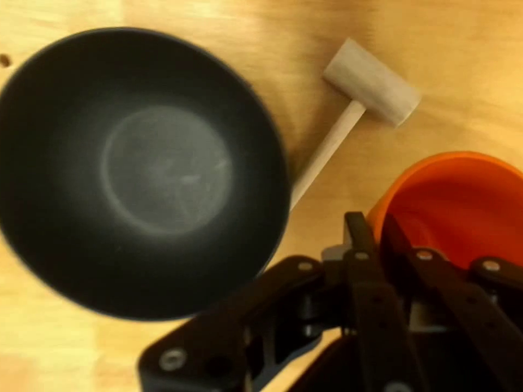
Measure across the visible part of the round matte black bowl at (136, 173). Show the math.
Actual size ≈ 16.7 cm
Edge pixels: (12, 247), (256, 97)
Size in pixels = √((256 − 12)² + (247 − 97)²) = 286 px
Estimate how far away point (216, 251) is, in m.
0.290
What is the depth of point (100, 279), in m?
0.260
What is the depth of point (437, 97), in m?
0.292
